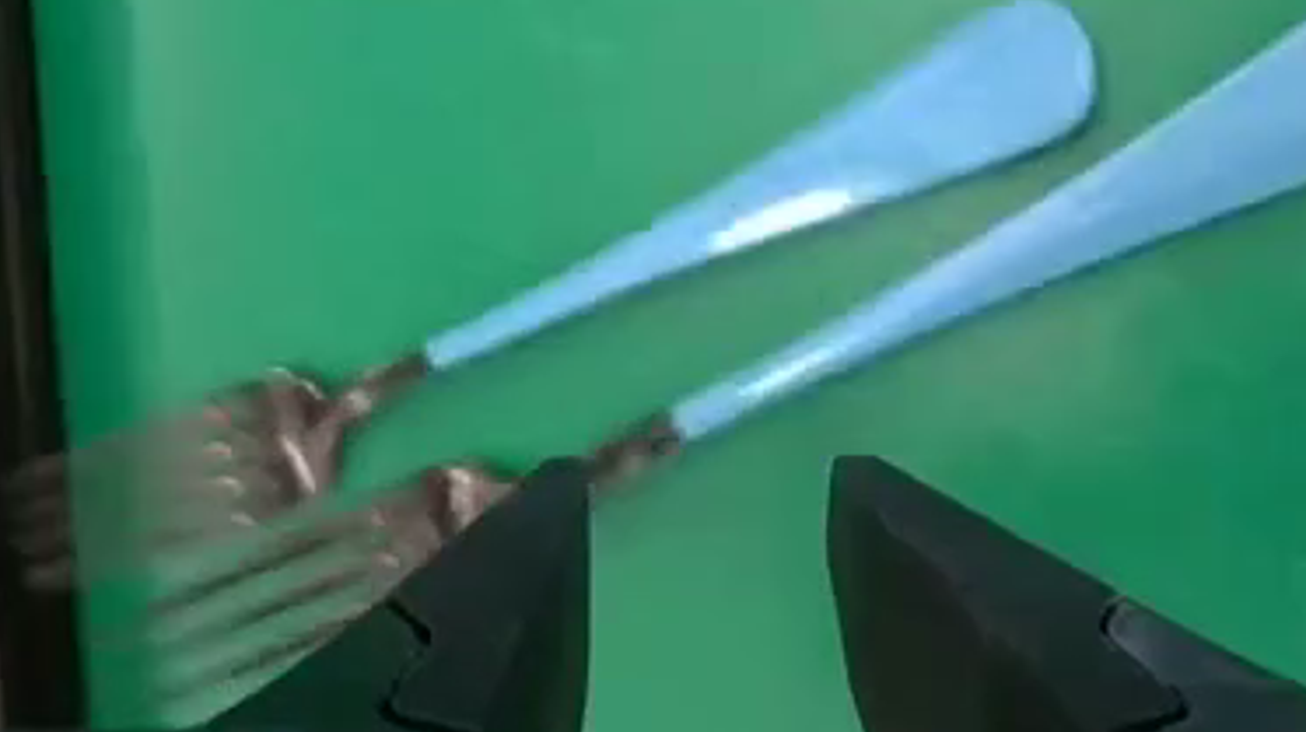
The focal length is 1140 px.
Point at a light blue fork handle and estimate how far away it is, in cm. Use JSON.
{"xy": [996, 92], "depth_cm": 12.9}
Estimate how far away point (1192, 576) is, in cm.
12.2
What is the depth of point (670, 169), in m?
0.15
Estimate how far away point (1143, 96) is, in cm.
12.6
